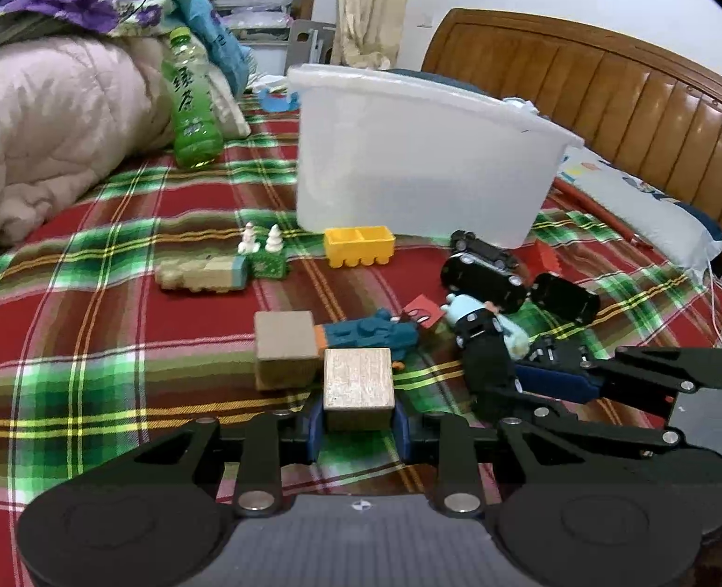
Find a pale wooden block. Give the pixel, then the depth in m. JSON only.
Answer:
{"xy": [358, 388], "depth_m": 0.134}

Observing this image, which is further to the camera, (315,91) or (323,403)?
(315,91)

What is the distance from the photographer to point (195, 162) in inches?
15.14

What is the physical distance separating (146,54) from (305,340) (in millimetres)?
480

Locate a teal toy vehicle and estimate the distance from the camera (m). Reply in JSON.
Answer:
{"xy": [367, 334], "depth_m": 0.184}

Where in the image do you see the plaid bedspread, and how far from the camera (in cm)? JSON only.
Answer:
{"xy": [100, 360], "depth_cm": 15.2}

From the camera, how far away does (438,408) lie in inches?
7.03

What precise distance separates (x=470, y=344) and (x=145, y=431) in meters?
0.176

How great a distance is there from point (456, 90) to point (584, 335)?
12.49 inches

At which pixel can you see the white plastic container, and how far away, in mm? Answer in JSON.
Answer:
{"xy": [418, 159], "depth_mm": 261}

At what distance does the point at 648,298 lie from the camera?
315mm

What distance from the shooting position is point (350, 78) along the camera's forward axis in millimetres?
205

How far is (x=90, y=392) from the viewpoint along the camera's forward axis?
136 millimetres

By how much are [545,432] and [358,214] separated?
0.239 meters

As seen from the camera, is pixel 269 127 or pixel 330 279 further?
pixel 269 127

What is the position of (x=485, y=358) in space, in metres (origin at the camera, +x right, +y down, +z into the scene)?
(0.066, 0.034, 0.173)

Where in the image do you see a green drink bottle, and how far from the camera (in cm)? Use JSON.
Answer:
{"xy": [192, 108], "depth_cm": 35.6}

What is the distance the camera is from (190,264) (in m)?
0.205

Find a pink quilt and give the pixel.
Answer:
(54, 126)

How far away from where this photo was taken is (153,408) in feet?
0.462

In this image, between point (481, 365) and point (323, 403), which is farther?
point (481, 365)

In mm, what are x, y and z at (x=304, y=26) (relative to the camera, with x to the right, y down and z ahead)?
(-329, -1626, 1630)

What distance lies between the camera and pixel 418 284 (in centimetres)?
25.2
